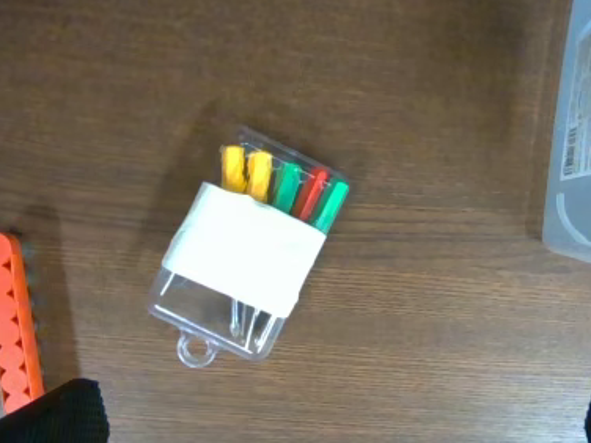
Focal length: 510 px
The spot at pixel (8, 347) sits 0.275 meters from the camera.
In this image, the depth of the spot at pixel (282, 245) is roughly 0.267 meters.
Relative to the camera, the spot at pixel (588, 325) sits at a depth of 0.292 meters.
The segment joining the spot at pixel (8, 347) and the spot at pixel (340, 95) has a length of 0.221 meters.
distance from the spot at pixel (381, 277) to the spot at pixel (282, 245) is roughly 0.065 meters
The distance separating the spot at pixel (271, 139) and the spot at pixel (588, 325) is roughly 0.221 meters.
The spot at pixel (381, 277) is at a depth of 0.294 meters.
